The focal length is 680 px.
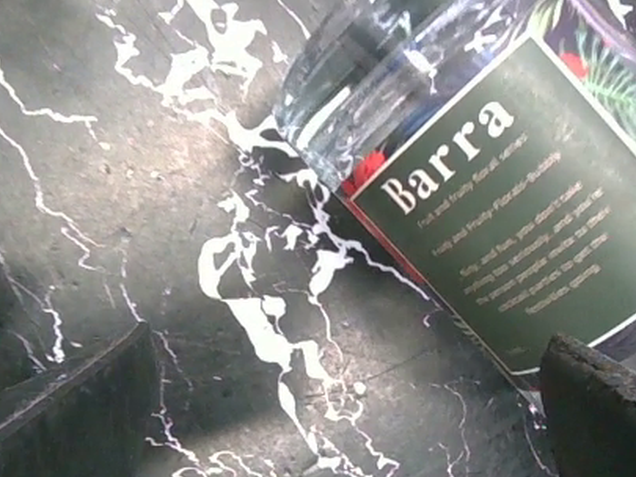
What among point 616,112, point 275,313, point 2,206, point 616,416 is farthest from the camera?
point 275,313

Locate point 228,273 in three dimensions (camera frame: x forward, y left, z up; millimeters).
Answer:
(234, 30, -12)

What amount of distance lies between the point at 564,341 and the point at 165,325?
136 millimetres

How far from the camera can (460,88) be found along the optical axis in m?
0.166

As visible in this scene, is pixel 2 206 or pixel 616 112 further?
pixel 2 206

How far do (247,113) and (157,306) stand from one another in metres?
0.072

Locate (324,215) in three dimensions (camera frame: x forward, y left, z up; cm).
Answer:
(24.4, -0.3, 0.8)

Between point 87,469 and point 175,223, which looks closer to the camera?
point 87,469

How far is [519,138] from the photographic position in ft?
0.543

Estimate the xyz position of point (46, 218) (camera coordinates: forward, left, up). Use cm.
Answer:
(22.0, 8.6, 0.6)

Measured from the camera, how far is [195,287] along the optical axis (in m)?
0.231

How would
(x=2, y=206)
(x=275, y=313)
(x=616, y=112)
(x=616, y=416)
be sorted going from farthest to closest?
(x=275, y=313), (x=2, y=206), (x=616, y=112), (x=616, y=416)

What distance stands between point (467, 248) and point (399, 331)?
7.7 centimetres

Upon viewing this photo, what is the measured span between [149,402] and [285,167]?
11.3 centimetres

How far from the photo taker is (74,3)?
0.226 metres

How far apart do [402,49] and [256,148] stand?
0.272ft

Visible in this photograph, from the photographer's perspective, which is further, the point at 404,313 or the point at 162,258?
the point at 404,313

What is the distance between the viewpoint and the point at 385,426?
246mm

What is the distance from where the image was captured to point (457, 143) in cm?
16.9

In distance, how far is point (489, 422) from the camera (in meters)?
0.257

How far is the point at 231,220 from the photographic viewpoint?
0.235 m

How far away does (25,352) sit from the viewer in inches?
8.50

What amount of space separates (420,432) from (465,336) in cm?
4.0
